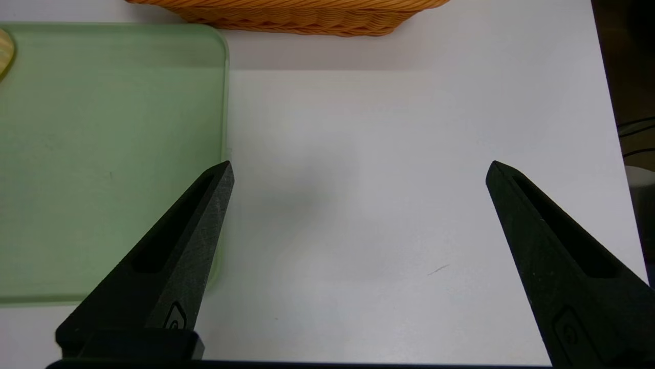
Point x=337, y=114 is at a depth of 34.1 centimetres.
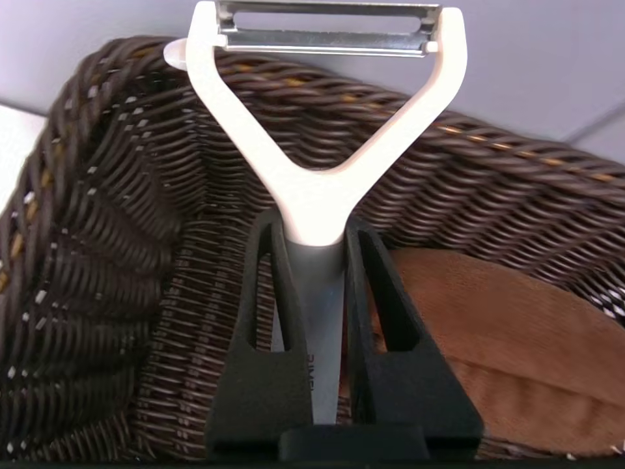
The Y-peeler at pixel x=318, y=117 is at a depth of 16.3 centimetres.
